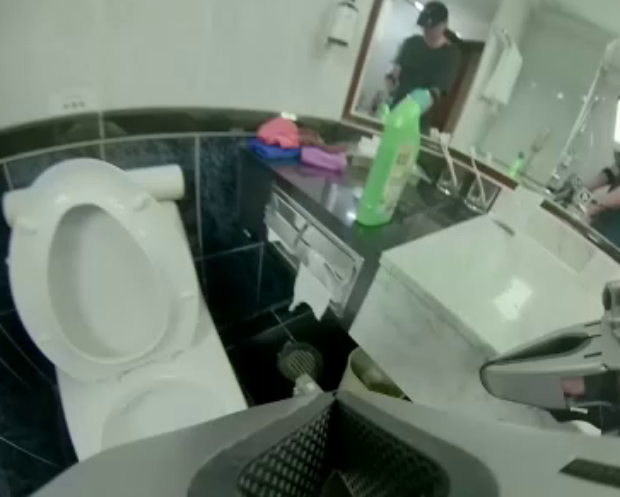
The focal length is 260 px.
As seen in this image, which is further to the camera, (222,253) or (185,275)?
(222,253)

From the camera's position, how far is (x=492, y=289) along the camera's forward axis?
1.207 ft

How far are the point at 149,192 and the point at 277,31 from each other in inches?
19.74

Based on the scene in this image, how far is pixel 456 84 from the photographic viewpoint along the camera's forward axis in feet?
2.833

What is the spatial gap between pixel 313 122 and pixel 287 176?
31.5 centimetres

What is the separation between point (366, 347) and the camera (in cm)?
47.8

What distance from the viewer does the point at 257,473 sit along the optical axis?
0.196ft

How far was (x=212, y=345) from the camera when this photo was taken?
628mm

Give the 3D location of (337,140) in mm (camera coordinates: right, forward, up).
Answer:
(90, 861, 374)

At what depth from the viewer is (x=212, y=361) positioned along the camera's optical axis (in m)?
0.595

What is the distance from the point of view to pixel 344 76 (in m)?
0.730

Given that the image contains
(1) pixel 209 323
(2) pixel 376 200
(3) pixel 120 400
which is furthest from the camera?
(1) pixel 209 323

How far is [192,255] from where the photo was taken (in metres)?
0.824

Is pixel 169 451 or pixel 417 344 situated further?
pixel 417 344

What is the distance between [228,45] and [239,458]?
73.1 centimetres

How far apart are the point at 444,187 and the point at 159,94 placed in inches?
33.52

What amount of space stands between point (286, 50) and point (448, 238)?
2.036ft

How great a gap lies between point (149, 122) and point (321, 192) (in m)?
0.438

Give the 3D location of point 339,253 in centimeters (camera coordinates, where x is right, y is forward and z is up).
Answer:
(5.2, 46.5, -0.9)

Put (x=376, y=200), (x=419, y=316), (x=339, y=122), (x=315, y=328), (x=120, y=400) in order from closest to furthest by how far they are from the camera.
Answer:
(x=419, y=316) → (x=376, y=200) → (x=120, y=400) → (x=339, y=122) → (x=315, y=328)

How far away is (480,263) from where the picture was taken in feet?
1.410

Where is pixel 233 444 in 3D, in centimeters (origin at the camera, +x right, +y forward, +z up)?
(-2.5, 6.7, -6.1)
